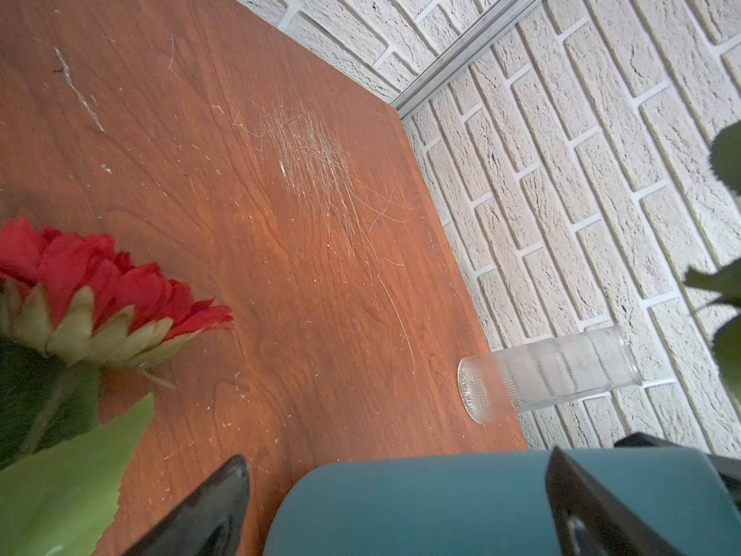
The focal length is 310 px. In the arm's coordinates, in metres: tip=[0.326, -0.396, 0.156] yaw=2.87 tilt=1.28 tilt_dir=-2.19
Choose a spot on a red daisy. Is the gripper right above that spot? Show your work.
Red daisy: at (83, 284)
Going straight down, the gripper lands at: (199, 506)
Error right in the image ≈ -0.088 m
Error up in the image ≈ 0.056 m
Image right, in the arm's axes = (cos(yaw), sin(yaw)) = (cos(2.87), sin(2.87)) = (-0.963, 0.268)
Image up, in the arm's axes = (-sin(yaw), cos(yaw)) = (-0.268, -0.963)
Move = error right * image right + error up * image up = -0.088 * (-0.963, 0.268) + 0.056 * (-0.268, -0.963) = (0.070, -0.078) m
Target = tip + move = (0.326, -0.396) + (0.070, -0.078) = (0.396, -0.474) m
Distance to move = sqrt(0.070^2 + (-0.078)^2) = 0.105 m
Lined up (within 0.02 m)? 0.105 >= 0.02, so no
